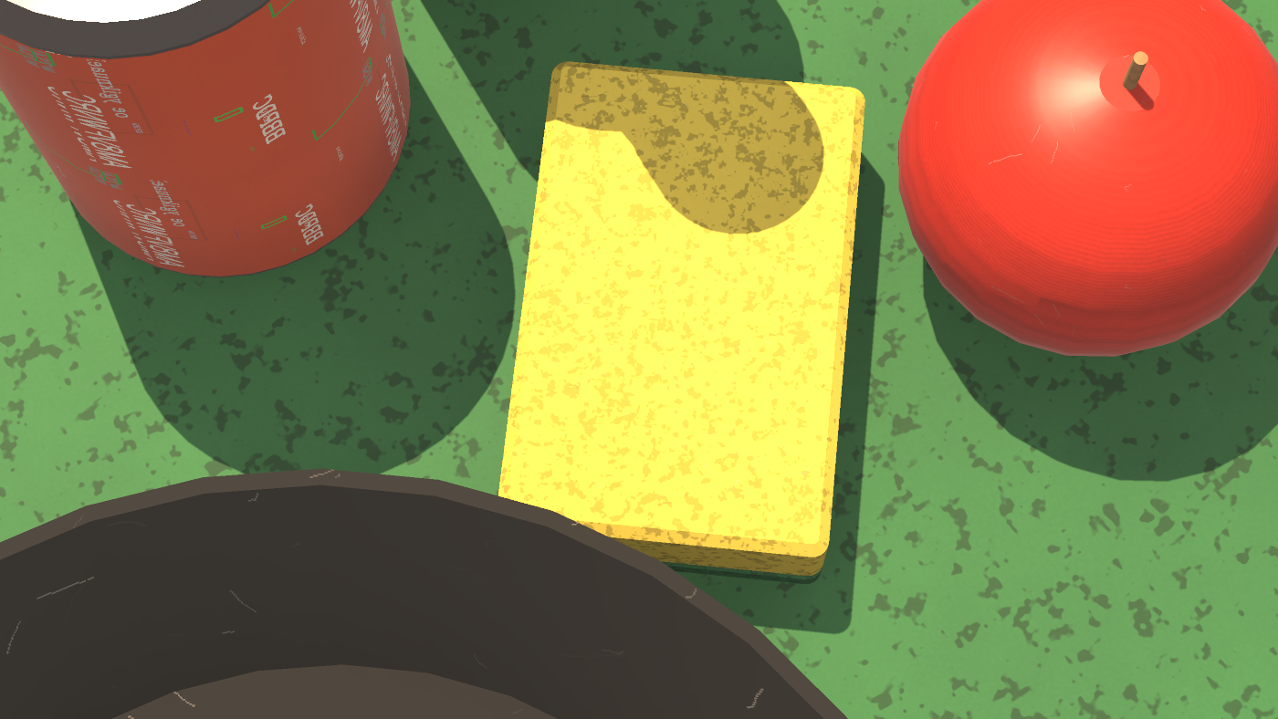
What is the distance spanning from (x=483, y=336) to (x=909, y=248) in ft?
0.29

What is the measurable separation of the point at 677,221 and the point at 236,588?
0.353ft

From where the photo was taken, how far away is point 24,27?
15.00 inches

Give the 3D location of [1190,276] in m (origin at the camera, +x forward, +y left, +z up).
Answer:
(0.425, -0.098, 0.015)

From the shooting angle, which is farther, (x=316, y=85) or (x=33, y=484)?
(x=33, y=484)

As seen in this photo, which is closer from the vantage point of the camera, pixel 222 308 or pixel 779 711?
pixel 779 711

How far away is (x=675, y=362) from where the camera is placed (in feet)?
1.47

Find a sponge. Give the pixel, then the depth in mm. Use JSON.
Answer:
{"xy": [688, 316], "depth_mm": 452}

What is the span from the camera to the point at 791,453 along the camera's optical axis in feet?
1.46

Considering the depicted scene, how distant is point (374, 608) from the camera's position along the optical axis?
442mm

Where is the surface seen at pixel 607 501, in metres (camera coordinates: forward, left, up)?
(0.441, 0.006, -0.026)

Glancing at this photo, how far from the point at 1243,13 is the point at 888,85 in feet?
0.25

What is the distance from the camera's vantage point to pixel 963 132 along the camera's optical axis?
42.8cm

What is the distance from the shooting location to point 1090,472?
468 mm

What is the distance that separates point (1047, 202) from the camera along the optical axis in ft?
1.38

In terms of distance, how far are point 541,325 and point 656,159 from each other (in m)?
0.04

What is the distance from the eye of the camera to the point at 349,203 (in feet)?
1.55

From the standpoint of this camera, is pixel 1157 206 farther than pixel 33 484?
No
